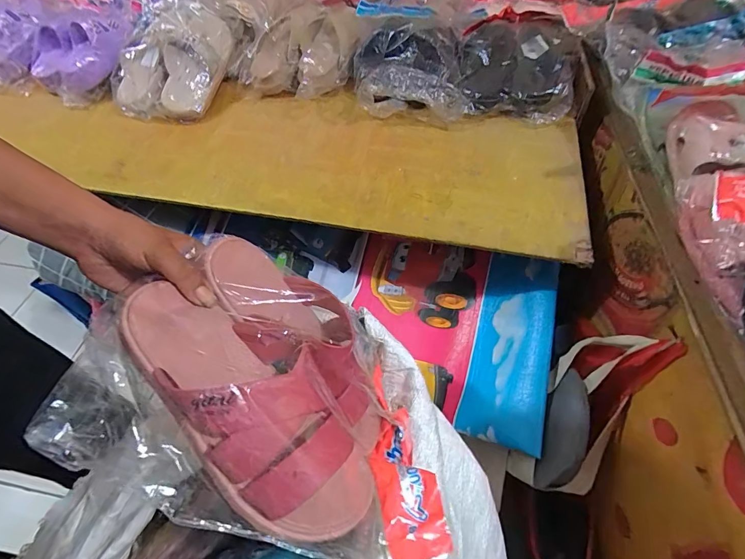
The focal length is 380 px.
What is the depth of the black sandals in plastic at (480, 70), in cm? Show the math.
Endpoints: (353, 67), (576, 70)
Actual span ≈ 39.3 cm
Apparent span = √((576 - 353)² + (70 - 67)²) = 223 px
Depth = focal length · actual span / apparent span = 380 · 39.3 / 223 = 67.0 cm
